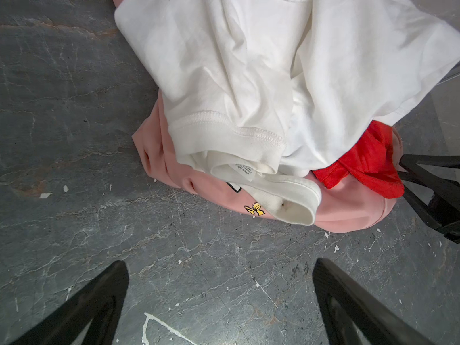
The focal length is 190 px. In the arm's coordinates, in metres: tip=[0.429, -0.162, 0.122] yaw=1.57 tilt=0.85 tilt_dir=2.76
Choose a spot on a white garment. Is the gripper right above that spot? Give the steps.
White garment: at (215, 51)
Going straight down, the gripper lands at: (175, 253)
Error right in the image ~ 0.006 m
Error up in the image ~ 0.154 m
Image right, in the arm's axes = (cos(yaw), sin(yaw)) = (cos(1.57), sin(1.57)) = (0.001, 1.000)
Image up, in the arm's axes = (-sin(yaw), cos(yaw)) = (-1.000, 0.001)
Move = error right * image right + error up * image up = 0.006 * (0.001, 1.000) + 0.154 * (-1.000, 0.001) = (-0.154, 0.006) m
Goal = tip + move = (0.429, -0.162) + (-0.154, 0.006) = (0.275, -0.156) m
Length of the move = sqrt((-0.154)**2 + 0.006**2) = 0.154 m
Lined up (within 0.02 m)? 0.154 >= 0.02, so no
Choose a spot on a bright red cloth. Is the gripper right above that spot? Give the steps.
Bright red cloth: at (366, 162)
Going straight down, the gripper lands at: (175, 253)
Error right in the image ~ 0.236 m
Error up in the image ~ 0.100 m
Image right, in the arm's axes = (cos(yaw), sin(yaw)) = (cos(1.57), sin(1.57)) = (0.001, 1.000)
Image up, in the arm's axes = (-sin(yaw), cos(yaw)) = (-1.000, 0.001)
Move = error right * image right + error up * image up = 0.236 * (0.001, 1.000) + 0.100 * (-1.000, 0.001) = (-0.100, 0.236) m
Goal = tip + move = (0.429, -0.162) + (-0.100, 0.236) = (0.329, 0.074) m
Length of the move = sqrt((-0.100)**2 + 0.236**2) = 0.256 m
Lined up (within 0.02 m)? 0.256 >= 0.02, so no
